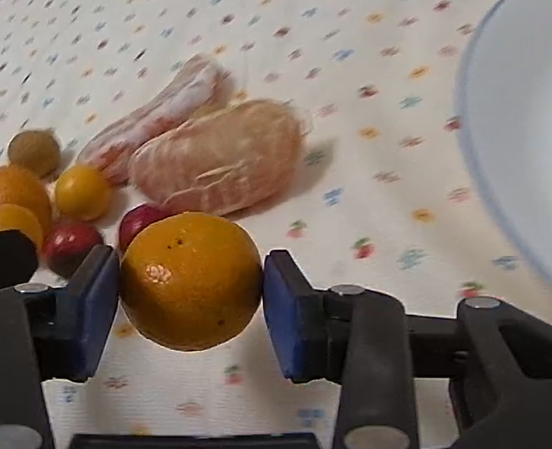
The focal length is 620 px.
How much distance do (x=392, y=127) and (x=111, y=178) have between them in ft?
0.41

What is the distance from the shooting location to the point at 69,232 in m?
0.24

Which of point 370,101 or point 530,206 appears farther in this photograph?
point 370,101

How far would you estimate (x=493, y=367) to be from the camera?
78mm

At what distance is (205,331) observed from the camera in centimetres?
12.8

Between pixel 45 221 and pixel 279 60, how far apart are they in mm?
143

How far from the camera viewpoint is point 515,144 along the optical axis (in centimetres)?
20.1

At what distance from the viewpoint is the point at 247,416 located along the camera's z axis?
0.19 metres

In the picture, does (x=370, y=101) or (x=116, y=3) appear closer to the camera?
(x=370, y=101)

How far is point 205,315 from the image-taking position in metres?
0.13

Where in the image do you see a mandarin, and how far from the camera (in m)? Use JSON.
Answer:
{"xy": [192, 282], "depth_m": 0.126}

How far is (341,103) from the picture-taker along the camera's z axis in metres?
0.27

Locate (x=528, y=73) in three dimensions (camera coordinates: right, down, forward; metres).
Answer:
(0.097, -0.053, 0.218)

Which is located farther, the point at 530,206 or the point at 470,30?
the point at 470,30

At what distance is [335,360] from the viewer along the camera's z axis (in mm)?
101

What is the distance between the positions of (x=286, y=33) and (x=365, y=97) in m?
0.08

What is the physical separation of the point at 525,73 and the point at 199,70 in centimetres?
15.4

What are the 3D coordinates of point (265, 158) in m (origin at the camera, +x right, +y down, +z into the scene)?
(-0.004, -0.025, 0.237)
